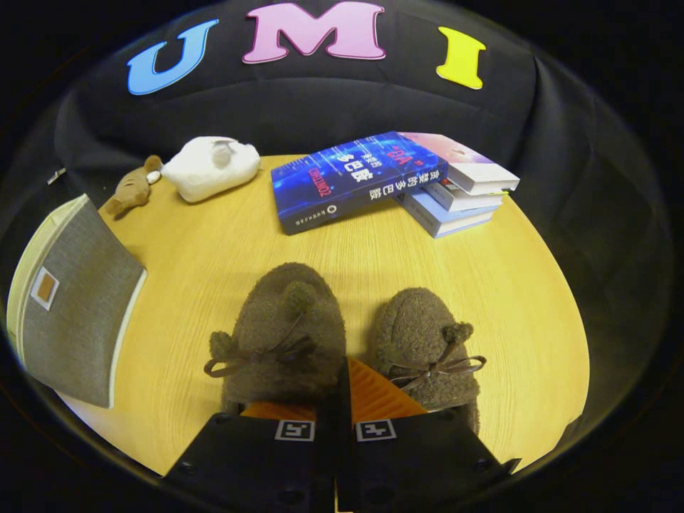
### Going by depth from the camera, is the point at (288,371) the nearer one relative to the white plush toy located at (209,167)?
Yep.

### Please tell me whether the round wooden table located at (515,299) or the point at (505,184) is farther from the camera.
The point at (505,184) is the farther one.

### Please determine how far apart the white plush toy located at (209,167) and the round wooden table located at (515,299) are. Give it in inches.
Around 21in.

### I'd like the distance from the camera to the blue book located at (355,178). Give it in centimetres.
About 32cm.

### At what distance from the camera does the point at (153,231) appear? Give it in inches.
Roughly 13in.

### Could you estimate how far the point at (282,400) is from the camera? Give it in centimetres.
Maybe 9cm.

